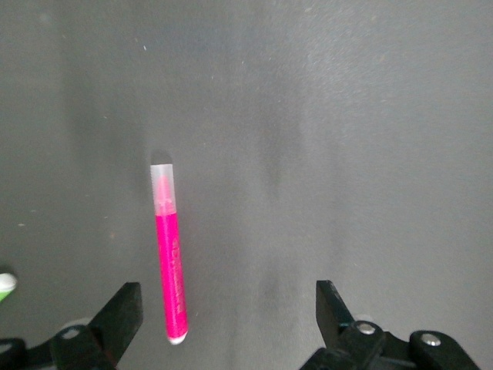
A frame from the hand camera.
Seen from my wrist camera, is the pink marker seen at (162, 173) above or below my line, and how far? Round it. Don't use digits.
Up: seven centimetres.
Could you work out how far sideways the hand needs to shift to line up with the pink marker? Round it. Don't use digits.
Left: five centimetres.
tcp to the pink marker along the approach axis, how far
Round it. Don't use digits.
Five centimetres.
